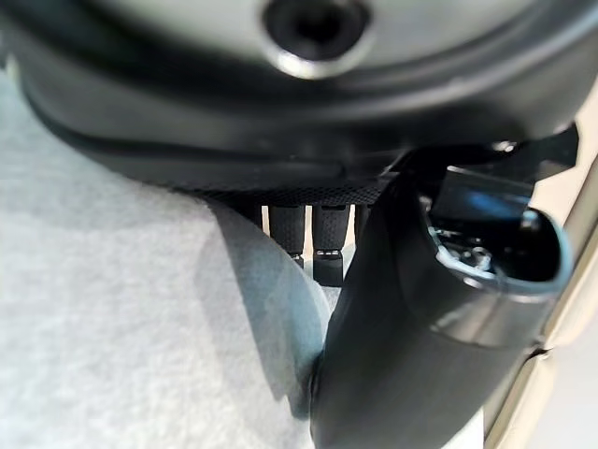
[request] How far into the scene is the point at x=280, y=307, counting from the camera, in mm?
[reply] About 85 mm.
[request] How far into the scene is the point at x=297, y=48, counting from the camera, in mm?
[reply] About 46 mm.
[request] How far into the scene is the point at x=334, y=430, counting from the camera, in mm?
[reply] About 78 mm.
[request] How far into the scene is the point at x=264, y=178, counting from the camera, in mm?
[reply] About 68 mm.
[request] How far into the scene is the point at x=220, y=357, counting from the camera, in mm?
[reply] About 66 mm.
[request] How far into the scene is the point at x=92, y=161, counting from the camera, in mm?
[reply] About 63 mm.
